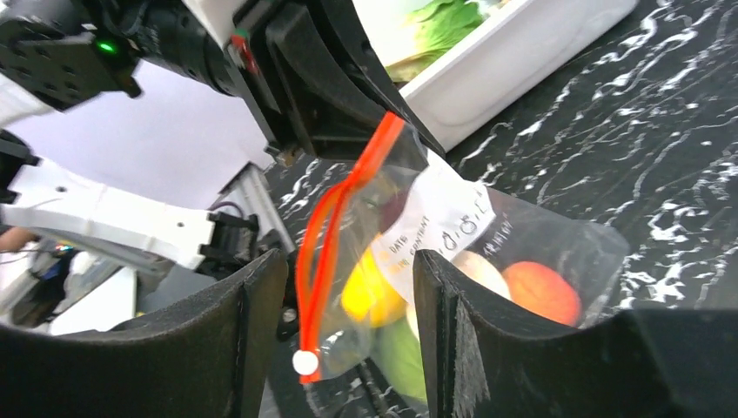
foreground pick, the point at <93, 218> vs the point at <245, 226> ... the point at <93, 218>
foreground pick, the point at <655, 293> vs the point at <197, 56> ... the point at <197, 56>
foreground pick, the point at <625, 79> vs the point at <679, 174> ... the point at <679, 174>
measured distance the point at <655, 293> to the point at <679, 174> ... 4.8 inches
